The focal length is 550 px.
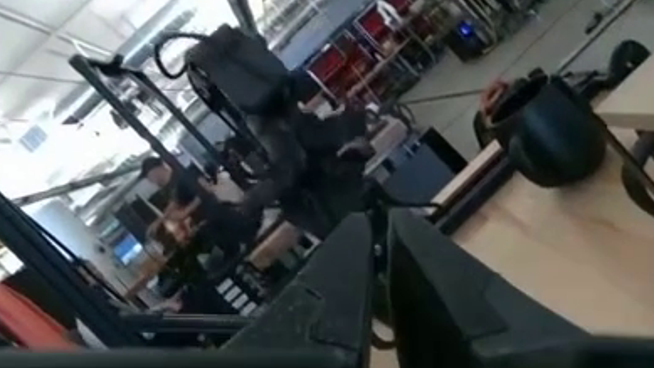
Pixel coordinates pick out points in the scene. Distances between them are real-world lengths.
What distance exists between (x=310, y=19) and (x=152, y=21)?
1.380 m

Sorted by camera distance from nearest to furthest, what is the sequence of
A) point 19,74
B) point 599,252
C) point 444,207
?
point 599,252
point 444,207
point 19,74

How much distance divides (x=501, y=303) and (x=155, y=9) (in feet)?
16.342

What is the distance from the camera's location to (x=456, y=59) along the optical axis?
16.865 feet

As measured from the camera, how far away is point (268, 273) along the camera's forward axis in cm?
223.5

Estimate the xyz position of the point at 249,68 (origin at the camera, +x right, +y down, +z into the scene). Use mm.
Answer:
(-74, -112, 527)

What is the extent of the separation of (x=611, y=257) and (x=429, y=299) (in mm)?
458

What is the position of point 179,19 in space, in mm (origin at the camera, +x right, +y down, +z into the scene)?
(-1272, -1416, 4667)

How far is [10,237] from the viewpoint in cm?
74.5

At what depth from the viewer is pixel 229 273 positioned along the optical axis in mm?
2295

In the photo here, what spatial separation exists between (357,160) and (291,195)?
0.316 ft

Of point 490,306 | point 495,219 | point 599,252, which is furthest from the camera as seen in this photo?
point 495,219

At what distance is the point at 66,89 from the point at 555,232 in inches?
180.08

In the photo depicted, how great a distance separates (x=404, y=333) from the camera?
0.306ft

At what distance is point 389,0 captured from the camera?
194.69 inches

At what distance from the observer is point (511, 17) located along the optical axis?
4.860 meters

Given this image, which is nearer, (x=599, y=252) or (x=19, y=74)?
(x=599, y=252)

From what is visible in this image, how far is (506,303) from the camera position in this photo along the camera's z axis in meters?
0.070

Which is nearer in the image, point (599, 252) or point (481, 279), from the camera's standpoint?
point (481, 279)

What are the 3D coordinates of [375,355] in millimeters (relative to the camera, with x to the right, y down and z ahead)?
(58, 202, 673)

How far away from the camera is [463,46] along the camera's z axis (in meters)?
5.000

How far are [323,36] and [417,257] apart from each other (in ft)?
16.625
